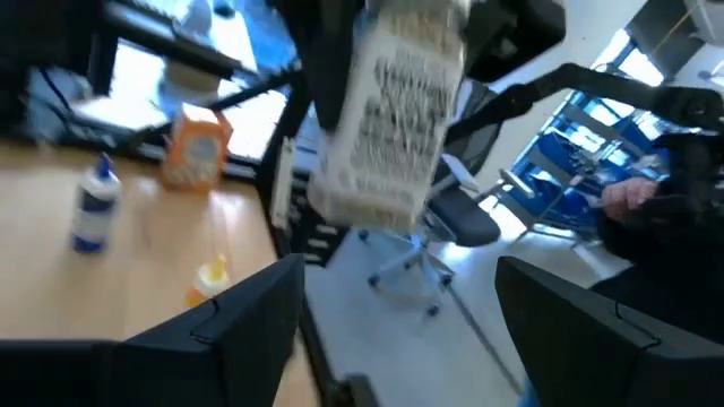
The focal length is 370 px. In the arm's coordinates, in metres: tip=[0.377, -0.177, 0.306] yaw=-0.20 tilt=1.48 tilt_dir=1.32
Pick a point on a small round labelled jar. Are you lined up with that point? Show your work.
Small round labelled jar: at (390, 113)
Spot straight below the gripper: below the picture
Offset right in the picture ≈ -0.017 m
Offset up in the picture ≈ 0.054 m
Picture right, in the arm's axes = (cos(yaw), sin(yaw)) = (cos(-0.20), sin(-0.20)) = (0.980, -0.199)
Picture up, in the arm's axes = (-sin(yaw), cos(yaw)) = (0.199, 0.980)
Move = offset right × picture right + offset up × picture up = -0.017 × (0.980, -0.199) + 0.054 × (0.199, 0.980) = (-0.006, 0.056) m
New position = tip + move = (0.377, -0.177) + (-0.006, 0.056) = (0.371, -0.121) m
Length of the move = √((-0.006)² + 0.056²) = 0.056 m
Lined up (within 0.02 m)? 0.056 ≥ 0.02, so no
